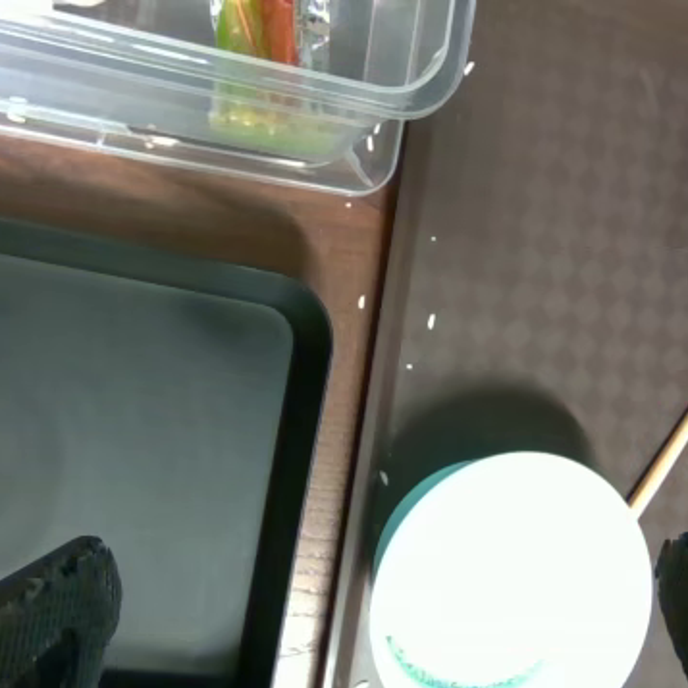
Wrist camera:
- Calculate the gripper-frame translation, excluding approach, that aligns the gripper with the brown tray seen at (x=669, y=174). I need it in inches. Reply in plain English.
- Go 5.7 inches to the right and 0.5 inches up.
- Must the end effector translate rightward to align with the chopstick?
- Yes.
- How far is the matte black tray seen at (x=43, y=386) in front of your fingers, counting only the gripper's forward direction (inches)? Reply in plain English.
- 5.5 inches along the approach axis.
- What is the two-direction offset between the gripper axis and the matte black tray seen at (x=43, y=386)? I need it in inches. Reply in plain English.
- In gripper coordinates, pointing the fingers straight at the matte black tray seen at (x=43, y=386) calls for a shift of 5.2 inches to the left and 1.9 inches down.
